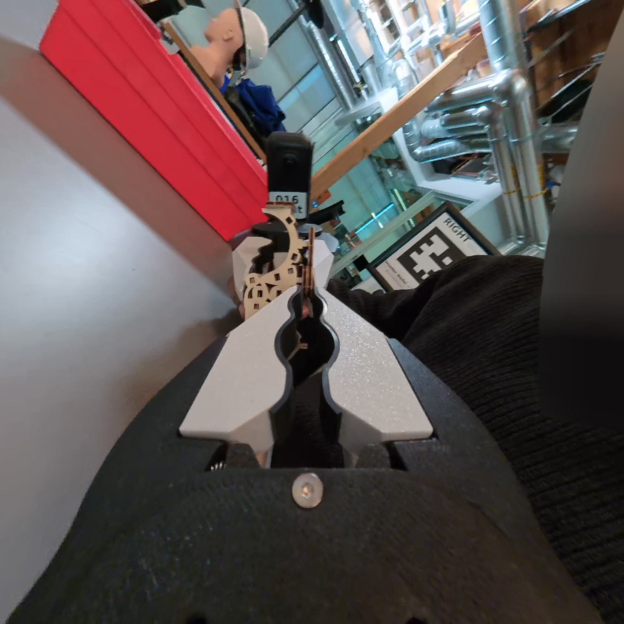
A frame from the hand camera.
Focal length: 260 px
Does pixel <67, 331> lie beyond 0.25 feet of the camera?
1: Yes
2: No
1
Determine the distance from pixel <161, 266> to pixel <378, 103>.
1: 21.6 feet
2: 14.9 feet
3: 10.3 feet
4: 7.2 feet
2
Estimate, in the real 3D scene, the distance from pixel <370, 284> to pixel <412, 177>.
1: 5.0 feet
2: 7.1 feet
2
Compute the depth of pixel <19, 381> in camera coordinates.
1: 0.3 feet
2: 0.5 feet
1
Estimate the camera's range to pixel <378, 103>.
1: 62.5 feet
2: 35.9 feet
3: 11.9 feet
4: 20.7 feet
3
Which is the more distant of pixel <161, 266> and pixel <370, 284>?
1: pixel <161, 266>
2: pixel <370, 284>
2
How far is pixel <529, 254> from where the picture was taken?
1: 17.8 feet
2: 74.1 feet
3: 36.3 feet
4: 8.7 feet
4
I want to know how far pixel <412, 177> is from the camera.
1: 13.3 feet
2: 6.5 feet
1
